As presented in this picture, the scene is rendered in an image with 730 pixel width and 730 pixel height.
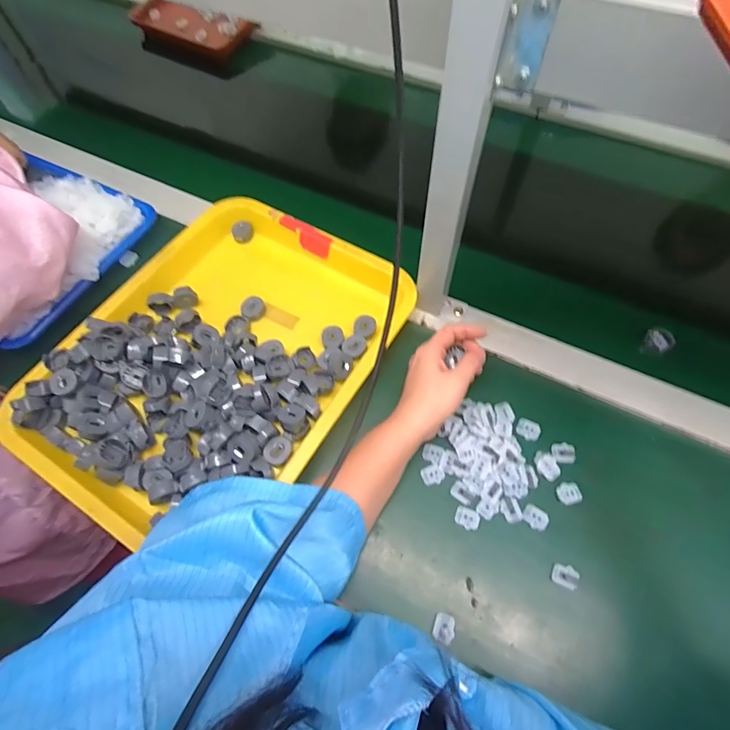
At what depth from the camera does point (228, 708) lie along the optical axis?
0.210 meters

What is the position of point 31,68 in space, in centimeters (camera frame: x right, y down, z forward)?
(-161.3, -143.3, 203.9)

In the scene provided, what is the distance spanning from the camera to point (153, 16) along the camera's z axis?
2.774ft

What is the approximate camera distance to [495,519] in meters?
0.394

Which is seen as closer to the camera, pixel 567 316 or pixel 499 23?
pixel 499 23

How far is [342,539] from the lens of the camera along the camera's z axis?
344 millimetres

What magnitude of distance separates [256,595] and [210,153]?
1087 mm

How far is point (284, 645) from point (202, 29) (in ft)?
3.337

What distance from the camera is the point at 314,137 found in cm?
168.1

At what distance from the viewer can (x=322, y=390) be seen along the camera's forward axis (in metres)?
0.450

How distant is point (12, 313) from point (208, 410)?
23.1 centimetres

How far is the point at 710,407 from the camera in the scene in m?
0.434

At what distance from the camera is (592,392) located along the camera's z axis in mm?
452

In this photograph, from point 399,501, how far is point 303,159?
65.99 inches

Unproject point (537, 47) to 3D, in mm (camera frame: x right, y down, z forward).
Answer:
(113, -208, 277)

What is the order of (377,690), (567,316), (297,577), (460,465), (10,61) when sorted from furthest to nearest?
1. (10,61)
2. (567,316)
3. (460,465)
4. (297,577)
5. (377,690)

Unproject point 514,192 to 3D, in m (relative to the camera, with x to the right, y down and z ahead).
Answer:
(0.292, -0.339, 0.826)

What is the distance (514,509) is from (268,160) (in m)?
1.036

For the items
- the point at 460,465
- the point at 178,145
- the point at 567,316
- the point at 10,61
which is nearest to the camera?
the point at 460,465

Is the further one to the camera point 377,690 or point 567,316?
point 567,316

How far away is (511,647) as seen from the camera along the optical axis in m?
0.349

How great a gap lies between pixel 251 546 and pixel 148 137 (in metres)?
1.218

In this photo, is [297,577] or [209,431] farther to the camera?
[209,431]
